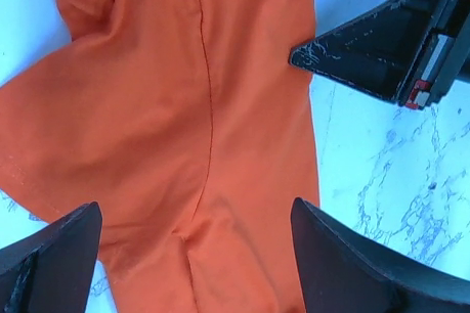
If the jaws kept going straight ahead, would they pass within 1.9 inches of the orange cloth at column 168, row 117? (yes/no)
no

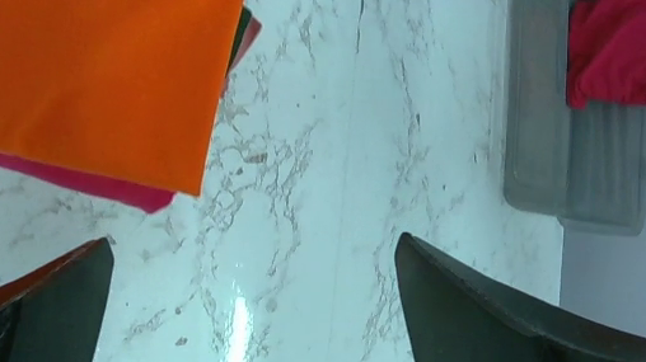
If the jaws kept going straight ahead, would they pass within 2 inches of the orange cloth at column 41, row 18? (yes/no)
no

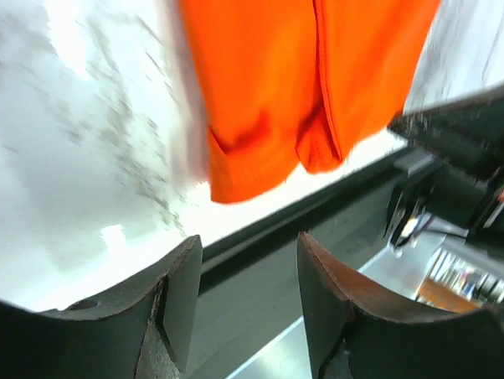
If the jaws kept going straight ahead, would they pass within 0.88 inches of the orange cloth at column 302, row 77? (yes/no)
no

